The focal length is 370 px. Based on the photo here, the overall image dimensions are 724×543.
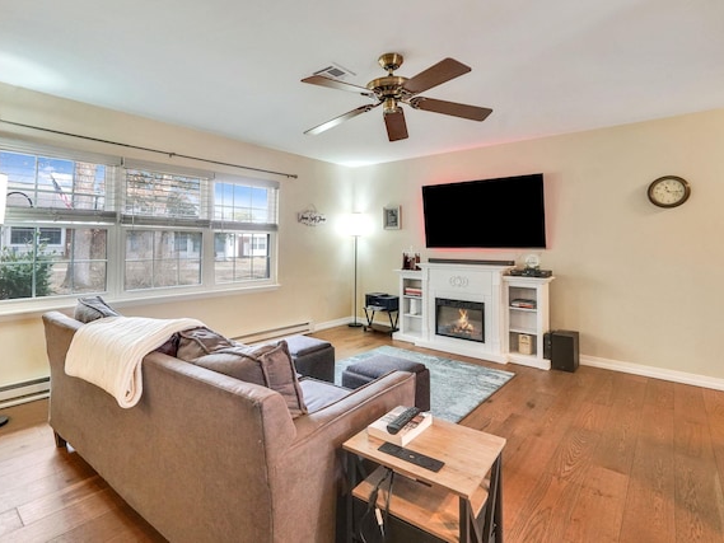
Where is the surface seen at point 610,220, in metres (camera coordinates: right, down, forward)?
(2.49, -0.51, 3.85)

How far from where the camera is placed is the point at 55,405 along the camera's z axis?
218 cm

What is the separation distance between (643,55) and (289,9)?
7.17ft

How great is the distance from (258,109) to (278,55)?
1.02m

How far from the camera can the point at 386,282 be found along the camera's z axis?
18.2 ft

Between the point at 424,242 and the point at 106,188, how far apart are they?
3677 mm

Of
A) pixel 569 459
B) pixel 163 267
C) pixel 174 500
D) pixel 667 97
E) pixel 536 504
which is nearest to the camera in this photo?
pixel 174 500

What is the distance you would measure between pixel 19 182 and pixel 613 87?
466 cm

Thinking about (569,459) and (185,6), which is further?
(569,459)

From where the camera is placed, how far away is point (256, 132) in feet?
13.0

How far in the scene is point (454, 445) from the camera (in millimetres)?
1295

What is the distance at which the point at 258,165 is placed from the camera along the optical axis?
4483 millimetres

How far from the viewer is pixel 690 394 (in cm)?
327

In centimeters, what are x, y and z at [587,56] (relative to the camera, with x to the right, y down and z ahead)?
(141, -135, 240)

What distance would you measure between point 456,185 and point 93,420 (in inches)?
165

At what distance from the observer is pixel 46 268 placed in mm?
3030

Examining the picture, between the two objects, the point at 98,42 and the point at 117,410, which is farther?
the point at 98,42

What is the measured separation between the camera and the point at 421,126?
3765 mm

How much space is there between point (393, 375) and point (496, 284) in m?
2.74

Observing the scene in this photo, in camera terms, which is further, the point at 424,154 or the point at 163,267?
the point at 424,154

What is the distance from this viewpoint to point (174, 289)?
3.84 meters

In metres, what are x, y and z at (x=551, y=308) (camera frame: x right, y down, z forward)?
(2.09, 0.41, 4.20)

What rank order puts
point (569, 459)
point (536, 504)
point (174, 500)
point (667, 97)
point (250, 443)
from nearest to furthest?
point (250, 443), point (174, 500), point (536, 504), point (569, 459), point (667, 97)
